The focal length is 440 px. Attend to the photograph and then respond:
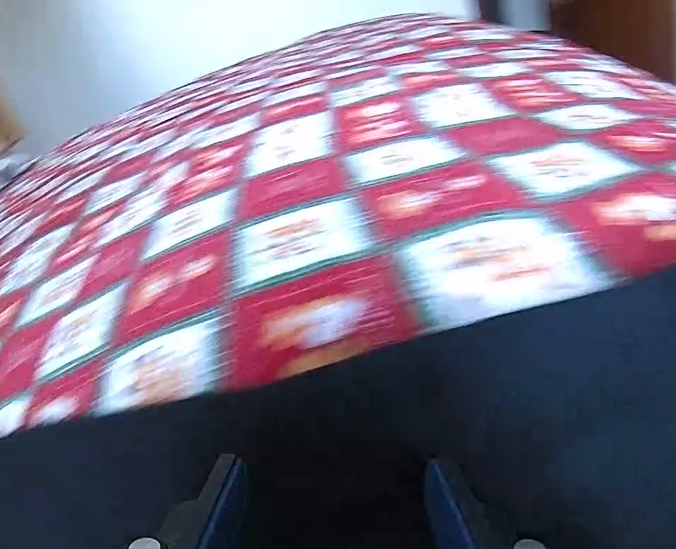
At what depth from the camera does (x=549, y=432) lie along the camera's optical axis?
0.400ft

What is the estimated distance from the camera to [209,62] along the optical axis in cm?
210.4

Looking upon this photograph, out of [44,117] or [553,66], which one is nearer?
[553,66]

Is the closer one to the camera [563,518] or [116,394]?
[563,518]

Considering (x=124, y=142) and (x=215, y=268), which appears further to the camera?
(x=124, y=142)

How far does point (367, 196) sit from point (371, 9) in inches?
89.62

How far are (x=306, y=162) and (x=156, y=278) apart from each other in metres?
0.18

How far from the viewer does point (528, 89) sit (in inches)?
18.00

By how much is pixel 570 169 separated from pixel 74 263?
1.558 feet

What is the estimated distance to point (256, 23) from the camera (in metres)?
2.04

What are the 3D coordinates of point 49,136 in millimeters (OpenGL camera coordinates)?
(-1672, 900, -2081)

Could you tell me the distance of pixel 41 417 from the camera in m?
0.23

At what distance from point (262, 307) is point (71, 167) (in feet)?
2.88

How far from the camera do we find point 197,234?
1.137 feet

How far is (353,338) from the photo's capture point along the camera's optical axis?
0.636ft

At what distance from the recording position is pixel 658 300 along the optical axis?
143 mm

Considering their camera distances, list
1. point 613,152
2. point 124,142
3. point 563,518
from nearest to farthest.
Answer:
point 563,518
point 613,152
point 124,142

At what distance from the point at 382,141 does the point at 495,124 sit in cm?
10.9

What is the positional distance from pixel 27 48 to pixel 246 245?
2573 mm

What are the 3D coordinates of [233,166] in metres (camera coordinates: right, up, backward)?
(-0.113, 0.122, -0.462)

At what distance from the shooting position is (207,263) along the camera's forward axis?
0.985 ft

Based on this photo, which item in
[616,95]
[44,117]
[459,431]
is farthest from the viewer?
[44,117]

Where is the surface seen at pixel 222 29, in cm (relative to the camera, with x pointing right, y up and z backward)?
(-59.3, 134.2, -201.4)
